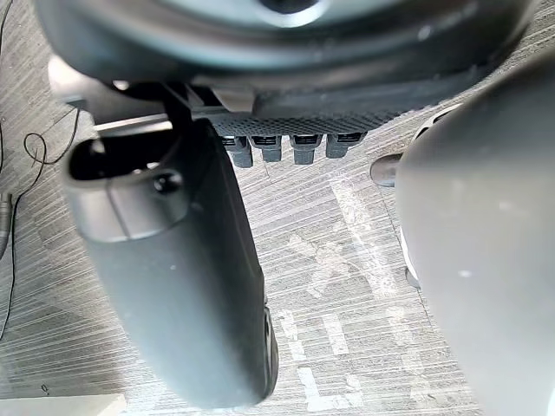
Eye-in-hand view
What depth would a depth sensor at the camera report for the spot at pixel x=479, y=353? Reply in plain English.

In camera coordinates, the spot at pixel x=479, y=353 has a depth of 106 mm.

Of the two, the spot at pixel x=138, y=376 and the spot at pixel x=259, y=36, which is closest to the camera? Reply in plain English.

Measured from the camera, the closer of the spot at pixel x=138, y=376 and the spot at pixel x=259, y=36 is the spot at pixel x=259, y=36.

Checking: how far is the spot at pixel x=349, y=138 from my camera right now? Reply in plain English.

The camera is separated from the spot at pixel x=349, y=138 by 113 mm.

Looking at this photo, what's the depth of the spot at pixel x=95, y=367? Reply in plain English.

The photo places the spot at pixel x=95, y=367 at a depth of 1045 mm.

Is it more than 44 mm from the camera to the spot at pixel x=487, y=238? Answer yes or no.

Yes

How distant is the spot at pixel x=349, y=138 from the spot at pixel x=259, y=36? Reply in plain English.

The 3D distance between the spot at pixel x=259, y=36 and the spot at pixel x=349, y=138 comes to 78 mm.

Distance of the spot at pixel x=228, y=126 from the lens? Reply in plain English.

The spot at pixel x=228, y=126 has a depth from the camera of 80 mm.

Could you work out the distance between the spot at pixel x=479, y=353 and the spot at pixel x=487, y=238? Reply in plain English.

The vector from the spot at pixel x=479, y=353 to the spot at pixel x=487, y=238 has a length of 48 mm.

